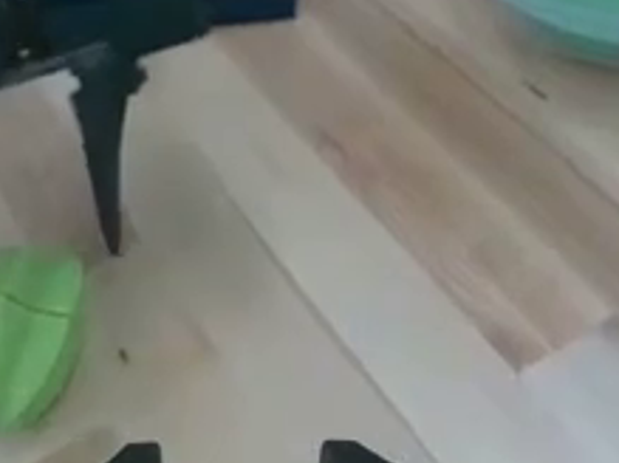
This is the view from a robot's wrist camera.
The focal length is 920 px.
Q1. How much distance separates the camera from point <377, 320>?
A: 27.9 inches B: 7.7 inches C: 53.3 inches D: 14.7 inches
A1. D

Q2. How far away does point <442, 224> sit from the point where this was shot?
A: 40.0 inches B: 25.0 inches C: 15.6 inches
A2. C

Q3. Tell me which of point <108, 46> and point <289, 114> is more distant from the lens.
A: point <289, 114> B: point <108, 46>
A3. A

Q4. How far into the scene is point <337, 317>, counting from the camera?
A: 26.8 inches B: 14.8 inches
A4. B

Q5. Straight-line distance, point <563, 345> to point <529, 148>?
A: 6.9 inches B: 3.8 inches
A5. B

Q6. farther from camera: point <563, 345> or point <529, 148>?
A: point <529, 148> B: point <563, 345>
A6. A

Q7. Estimate the real-world distance between point <442, 224> and point <377, 320>.
A: 2.1 inches B: 3.3 inches
A7. A

